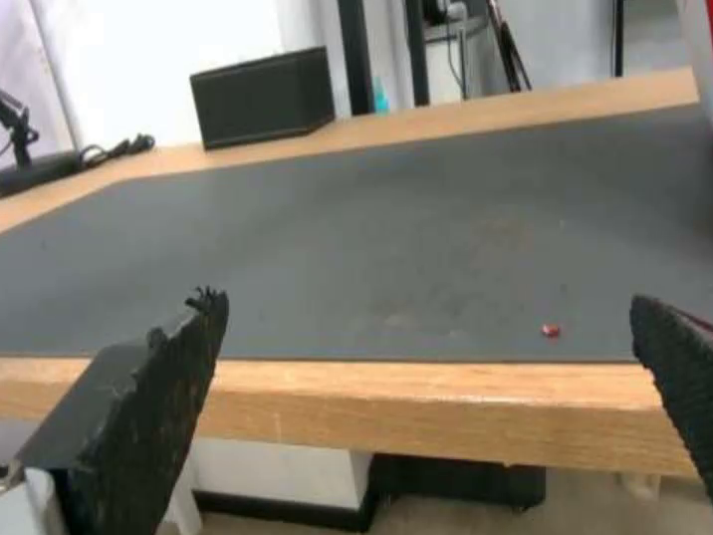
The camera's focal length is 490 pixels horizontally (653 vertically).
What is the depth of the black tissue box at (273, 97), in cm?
83.3
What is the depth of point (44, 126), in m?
1.057
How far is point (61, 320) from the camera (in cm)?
35.8
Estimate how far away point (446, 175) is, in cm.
46.8
